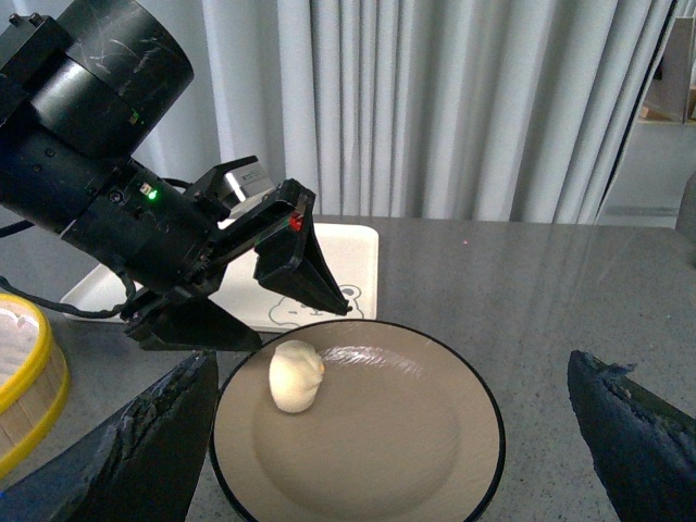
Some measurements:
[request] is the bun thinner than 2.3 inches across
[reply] Yes
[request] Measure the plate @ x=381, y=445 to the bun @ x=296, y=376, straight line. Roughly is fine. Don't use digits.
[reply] Three inches
